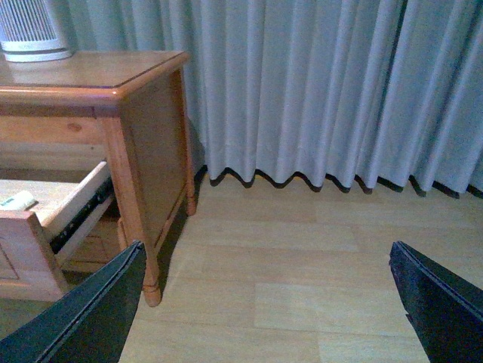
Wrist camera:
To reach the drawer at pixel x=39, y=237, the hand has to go left.
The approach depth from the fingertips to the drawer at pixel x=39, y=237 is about 18.9 centimetres.
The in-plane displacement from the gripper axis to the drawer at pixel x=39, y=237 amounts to 24.1 centimetres left and 15.4 centimetres down.
